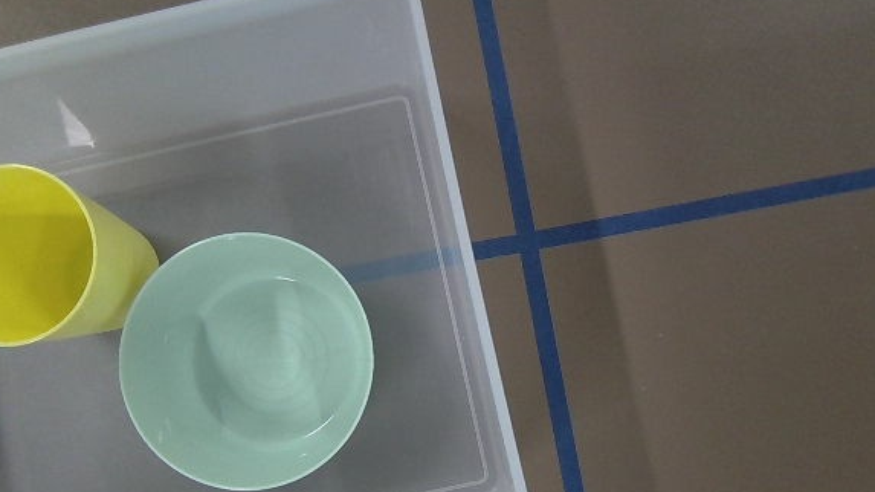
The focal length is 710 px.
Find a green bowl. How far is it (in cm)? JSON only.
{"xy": [245, 365], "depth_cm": 37.2}
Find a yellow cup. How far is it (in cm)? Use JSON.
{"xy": [61, 269], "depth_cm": 36.5}
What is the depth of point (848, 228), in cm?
36.7
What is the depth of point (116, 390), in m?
0.38
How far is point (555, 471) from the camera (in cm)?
36.6
